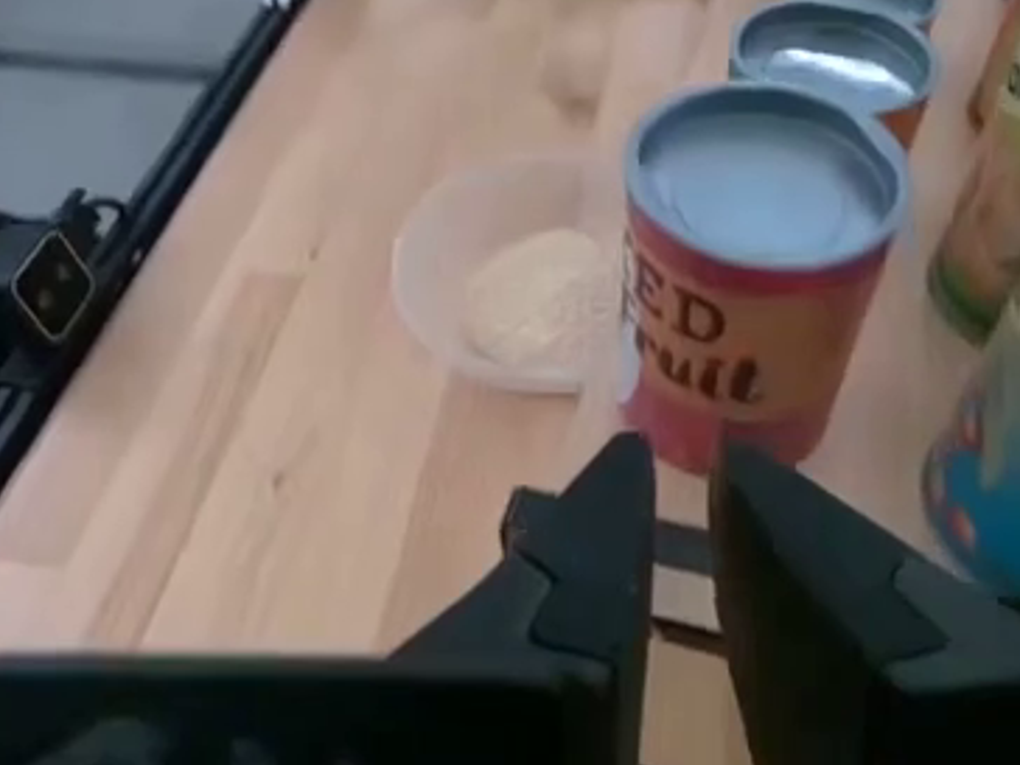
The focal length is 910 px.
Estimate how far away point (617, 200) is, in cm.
53.5
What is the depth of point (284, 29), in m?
0.657
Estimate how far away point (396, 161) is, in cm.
56.0
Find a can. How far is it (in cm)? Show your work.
Pixel: (766, 270)
Opposite edges: (634, 280), (878, 280)
Size in pixels = 878 − 634 = 244 px
Real size ≈ 5.4 cm
Depth = focal length × real size ÷ size in pixels = 910 × 5.4 ÷ 244 = 20.1 cm
